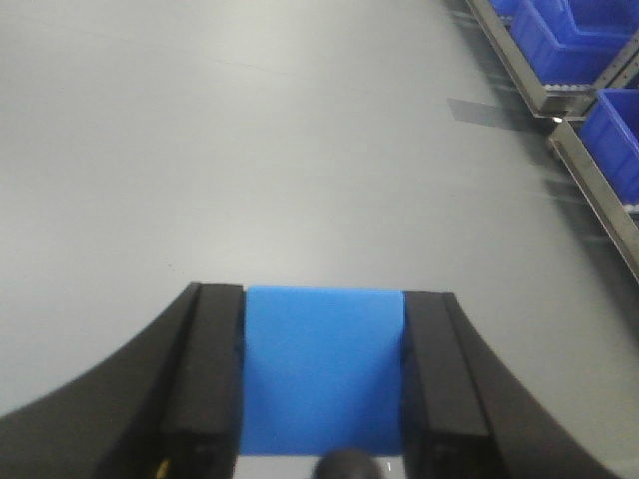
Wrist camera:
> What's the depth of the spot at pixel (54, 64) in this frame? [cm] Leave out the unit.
162
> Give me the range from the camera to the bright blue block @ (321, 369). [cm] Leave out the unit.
11
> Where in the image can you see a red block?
Red block not visible.
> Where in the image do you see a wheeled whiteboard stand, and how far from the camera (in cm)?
Not in view.
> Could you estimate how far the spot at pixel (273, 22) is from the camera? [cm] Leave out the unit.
210
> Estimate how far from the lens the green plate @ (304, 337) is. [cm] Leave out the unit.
Not in this picture.
